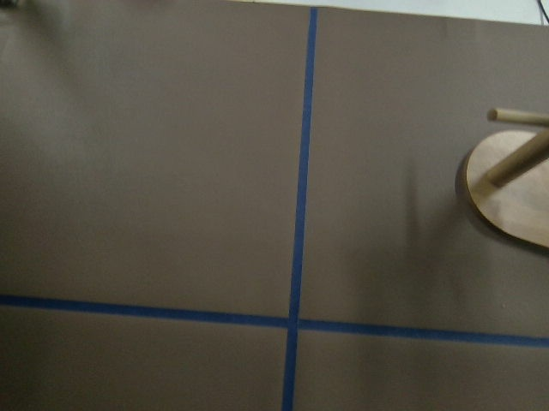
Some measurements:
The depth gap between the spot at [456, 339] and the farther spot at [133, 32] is 103 mm.
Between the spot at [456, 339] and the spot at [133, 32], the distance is 494 mm.
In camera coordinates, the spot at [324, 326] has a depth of 379 mm.
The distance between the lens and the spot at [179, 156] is 431 mm.
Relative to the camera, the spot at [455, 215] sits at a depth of 420 mm.
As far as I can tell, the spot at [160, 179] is 422 mm from the camera.
